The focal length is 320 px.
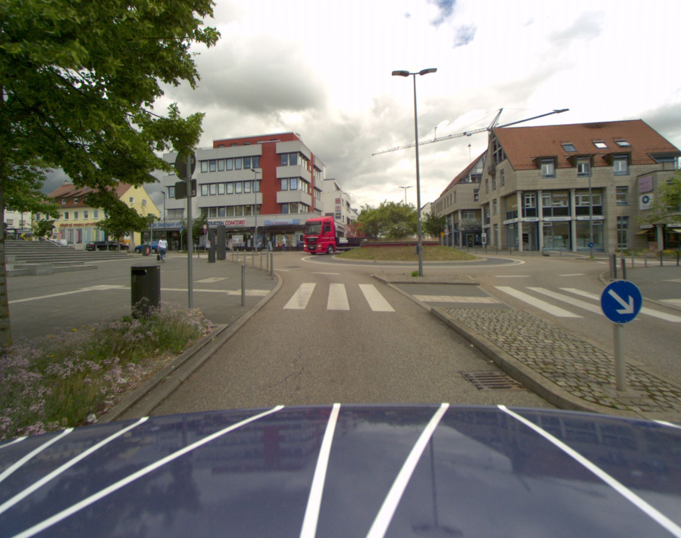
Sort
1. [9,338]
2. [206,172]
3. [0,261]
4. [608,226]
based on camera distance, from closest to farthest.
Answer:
1. [9,338]
2. [0,261]
3. [608,226]
4. [206,172]

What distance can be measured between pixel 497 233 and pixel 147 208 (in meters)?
61.6

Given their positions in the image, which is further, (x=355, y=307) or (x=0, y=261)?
(x=0, y=261)

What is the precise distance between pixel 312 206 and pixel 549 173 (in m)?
32.0

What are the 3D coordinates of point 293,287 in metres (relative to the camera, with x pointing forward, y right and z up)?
(11.42, -1.69, -0.64)

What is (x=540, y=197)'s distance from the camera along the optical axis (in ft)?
119

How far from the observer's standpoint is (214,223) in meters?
44.8

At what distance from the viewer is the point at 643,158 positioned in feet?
117

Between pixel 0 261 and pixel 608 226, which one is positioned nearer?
pixel 0 261

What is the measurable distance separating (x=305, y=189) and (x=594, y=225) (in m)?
36.8

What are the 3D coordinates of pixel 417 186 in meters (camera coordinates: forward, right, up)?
(12.39, 2.99, 3.26)

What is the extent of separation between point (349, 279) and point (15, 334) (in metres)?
10.4

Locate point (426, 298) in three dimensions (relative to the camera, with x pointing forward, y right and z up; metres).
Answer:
(9.62, 2.53, -0.84)

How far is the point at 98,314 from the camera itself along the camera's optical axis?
702cm

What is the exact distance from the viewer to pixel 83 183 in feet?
7.72

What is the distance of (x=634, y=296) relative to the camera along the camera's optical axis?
10.00 meters

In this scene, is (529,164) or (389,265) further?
(529,164)

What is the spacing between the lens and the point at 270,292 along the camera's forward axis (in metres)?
10.1

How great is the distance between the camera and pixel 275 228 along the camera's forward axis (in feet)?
143

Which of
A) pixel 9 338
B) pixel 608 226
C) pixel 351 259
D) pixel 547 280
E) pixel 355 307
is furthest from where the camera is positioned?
pixel 608 226

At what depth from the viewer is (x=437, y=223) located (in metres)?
54.4

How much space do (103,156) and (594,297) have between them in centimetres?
1259

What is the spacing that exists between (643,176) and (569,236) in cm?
1086
